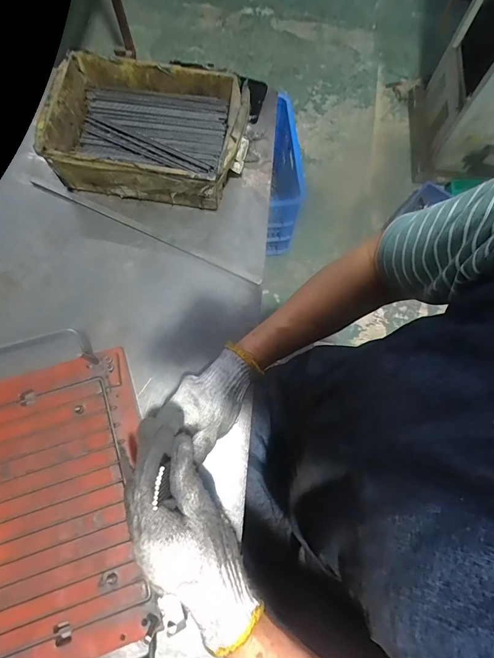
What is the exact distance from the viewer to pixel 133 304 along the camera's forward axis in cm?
47.0

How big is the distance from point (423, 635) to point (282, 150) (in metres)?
1.30

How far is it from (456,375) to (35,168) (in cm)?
59.4

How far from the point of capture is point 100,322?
462 mm

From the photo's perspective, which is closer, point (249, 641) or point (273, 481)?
point (249, 641)

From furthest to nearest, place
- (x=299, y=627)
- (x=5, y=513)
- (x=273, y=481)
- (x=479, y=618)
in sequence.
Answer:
1. (x=273, y=481)
2. (x=299, y=627)
3. (x=5, y=513)
4. (x=479, y=618)

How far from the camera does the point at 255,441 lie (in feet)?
2.00

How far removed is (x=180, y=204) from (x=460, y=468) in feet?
1.49

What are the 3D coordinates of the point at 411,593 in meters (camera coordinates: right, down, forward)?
(0.104, 0.167, 0.227)

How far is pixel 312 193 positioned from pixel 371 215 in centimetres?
23.2

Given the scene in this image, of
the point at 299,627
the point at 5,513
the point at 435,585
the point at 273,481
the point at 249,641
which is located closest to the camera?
the point at 435,585

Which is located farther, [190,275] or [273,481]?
[273,481]

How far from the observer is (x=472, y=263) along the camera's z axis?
9.50 inches

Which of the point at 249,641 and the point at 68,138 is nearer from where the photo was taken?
the point at 249,641

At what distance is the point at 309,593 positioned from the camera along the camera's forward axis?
19.92 inches

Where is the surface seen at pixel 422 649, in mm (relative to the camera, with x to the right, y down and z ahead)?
(107, 195, 218)

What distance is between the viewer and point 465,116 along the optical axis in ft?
3.48

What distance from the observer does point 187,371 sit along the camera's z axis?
0.45 m

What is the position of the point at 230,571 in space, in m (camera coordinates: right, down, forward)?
(-0.012, 0.175, 0.258)

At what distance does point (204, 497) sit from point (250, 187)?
0.43 meters

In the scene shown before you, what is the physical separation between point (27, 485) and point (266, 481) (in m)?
0.40

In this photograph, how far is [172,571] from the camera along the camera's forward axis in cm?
24.7

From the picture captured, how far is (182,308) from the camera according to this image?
476 mm
